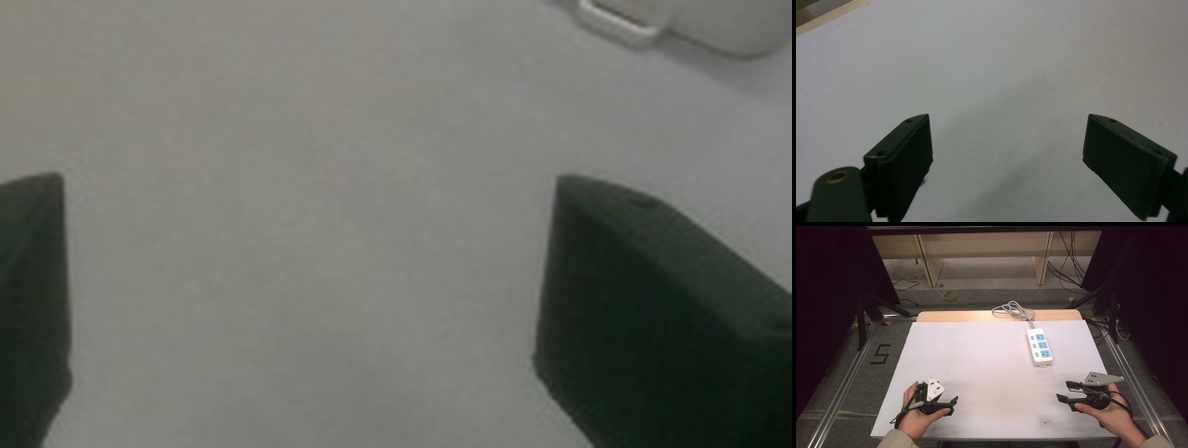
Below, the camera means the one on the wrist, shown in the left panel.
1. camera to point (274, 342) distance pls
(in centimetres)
18.3 cm
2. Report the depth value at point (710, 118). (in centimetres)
22.4 cm
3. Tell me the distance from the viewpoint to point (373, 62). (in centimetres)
22.8 cm
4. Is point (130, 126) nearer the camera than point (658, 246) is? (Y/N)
N
